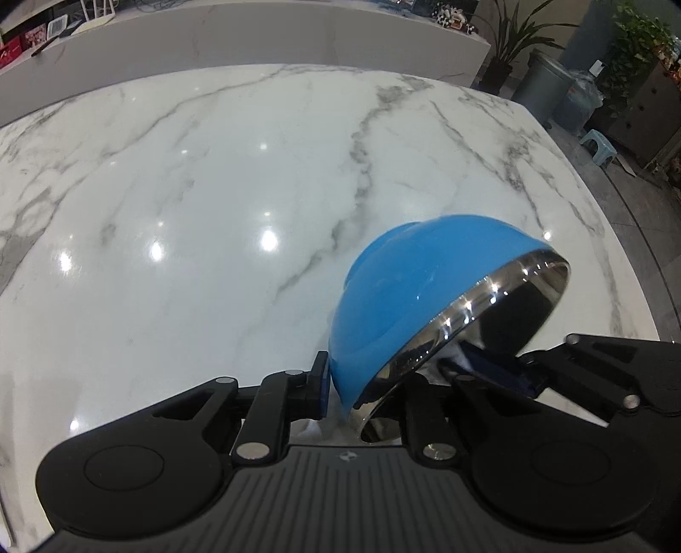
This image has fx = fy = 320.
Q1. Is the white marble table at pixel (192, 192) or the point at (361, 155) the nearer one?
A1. The white marble table at pixel (192, 192).

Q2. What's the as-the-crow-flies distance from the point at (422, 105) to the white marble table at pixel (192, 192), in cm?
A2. Around 31cm.

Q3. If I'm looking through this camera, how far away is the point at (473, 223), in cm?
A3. Around 10cm.

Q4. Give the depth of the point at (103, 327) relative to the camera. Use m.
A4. Around 0.17m.

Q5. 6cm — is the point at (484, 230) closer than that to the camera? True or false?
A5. False.

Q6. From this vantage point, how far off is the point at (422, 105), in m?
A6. Around 0.36m.

